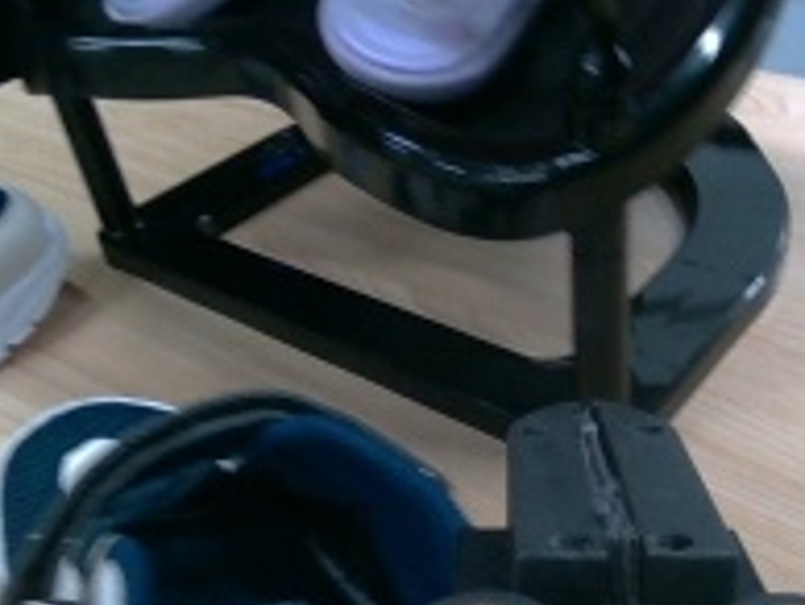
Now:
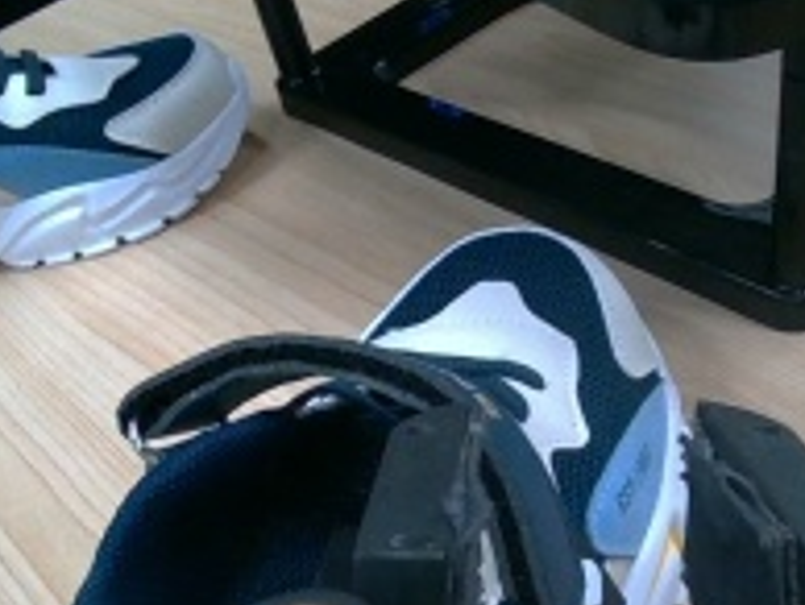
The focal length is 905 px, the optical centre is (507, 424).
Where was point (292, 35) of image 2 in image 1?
[114, 189]
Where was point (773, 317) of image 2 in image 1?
hidden
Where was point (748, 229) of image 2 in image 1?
[557, 384]
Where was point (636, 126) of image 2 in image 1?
[453, 281]
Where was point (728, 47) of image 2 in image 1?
[520, 228]
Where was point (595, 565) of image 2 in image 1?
out of view
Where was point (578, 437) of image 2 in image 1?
hidden
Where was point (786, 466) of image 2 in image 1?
on the gripper
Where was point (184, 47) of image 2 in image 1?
out of view
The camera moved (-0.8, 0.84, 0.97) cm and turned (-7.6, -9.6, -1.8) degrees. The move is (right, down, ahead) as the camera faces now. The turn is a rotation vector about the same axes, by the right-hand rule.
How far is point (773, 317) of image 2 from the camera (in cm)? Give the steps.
Same point in image 1: hidden, so can't triangulate
Depth ≈ 26.1 cm
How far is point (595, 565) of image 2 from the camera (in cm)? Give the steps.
Same point in image 1: out of view, so can't triangulate
Depth ≈ 16.3 cm
